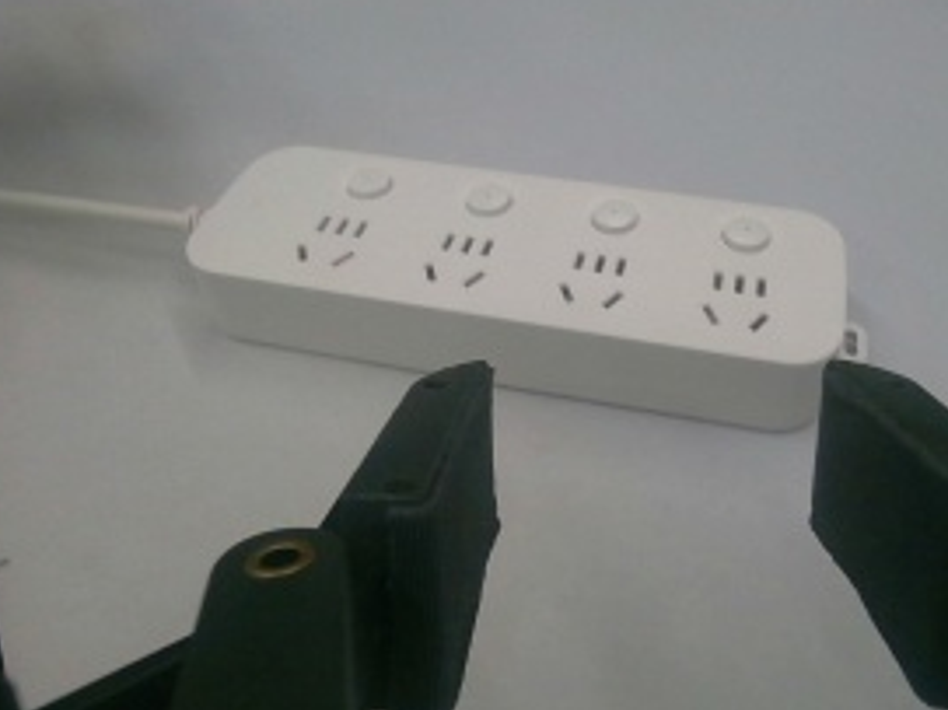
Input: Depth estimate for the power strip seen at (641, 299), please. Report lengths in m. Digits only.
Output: 0.220
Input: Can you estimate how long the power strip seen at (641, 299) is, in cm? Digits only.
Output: 20.3
